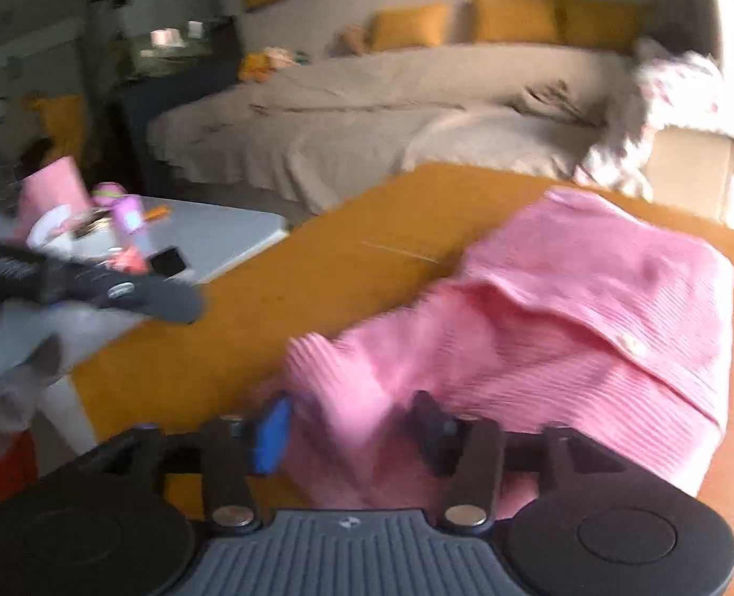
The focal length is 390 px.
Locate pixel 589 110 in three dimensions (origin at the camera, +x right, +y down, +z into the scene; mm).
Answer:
(763, -640, 1078)

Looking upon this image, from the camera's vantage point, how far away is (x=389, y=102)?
5.624ft

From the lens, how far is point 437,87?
153.8cm

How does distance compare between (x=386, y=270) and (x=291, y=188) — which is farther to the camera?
(x=291, y=188)

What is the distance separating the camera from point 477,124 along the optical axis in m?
1.195

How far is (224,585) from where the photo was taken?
40 mm

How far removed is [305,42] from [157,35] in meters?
1.335

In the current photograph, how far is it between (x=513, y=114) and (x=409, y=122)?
1.292 ft

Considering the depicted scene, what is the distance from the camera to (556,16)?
1142mm

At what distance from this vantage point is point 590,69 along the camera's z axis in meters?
1.081

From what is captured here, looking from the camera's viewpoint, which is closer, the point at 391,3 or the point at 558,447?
the point at 558,447

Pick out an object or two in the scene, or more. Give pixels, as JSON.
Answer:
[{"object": "garment", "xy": [582, 318]}, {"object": "white side table", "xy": [218, 234]}, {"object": "long sofa", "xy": [372, 106]}]

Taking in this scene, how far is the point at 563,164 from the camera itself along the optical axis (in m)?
0.840

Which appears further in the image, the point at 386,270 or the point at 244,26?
the point at 244,26

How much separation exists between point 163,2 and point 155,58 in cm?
52.5

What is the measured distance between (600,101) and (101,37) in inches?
133.49

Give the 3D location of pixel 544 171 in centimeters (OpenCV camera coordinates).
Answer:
(43.1, -30.6, 85.3)

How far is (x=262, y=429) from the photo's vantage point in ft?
0.321
